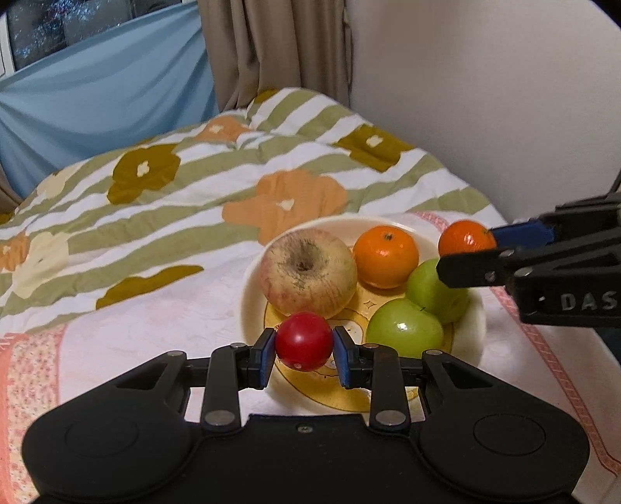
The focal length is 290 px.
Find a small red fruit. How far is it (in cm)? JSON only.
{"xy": [305, 336], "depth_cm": 13.6}
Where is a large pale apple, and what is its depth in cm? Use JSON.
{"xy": [307, 271], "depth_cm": 19.9}
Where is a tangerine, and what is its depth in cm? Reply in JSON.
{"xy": [384, 251], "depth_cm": 23.1}
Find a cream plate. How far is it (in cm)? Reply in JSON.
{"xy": [464, 336], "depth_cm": 20.3}
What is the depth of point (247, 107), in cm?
106.6
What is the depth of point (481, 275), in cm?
11.6
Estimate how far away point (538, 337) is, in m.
0.211
